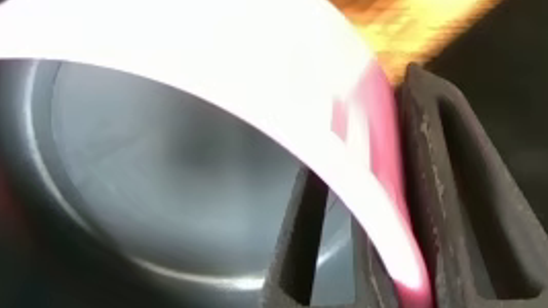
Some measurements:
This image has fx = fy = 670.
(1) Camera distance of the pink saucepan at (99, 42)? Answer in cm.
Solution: 5.9 centimeters
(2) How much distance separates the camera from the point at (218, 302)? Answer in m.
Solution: 0.125 meters
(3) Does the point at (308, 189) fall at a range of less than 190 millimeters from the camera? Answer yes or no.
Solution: Yes
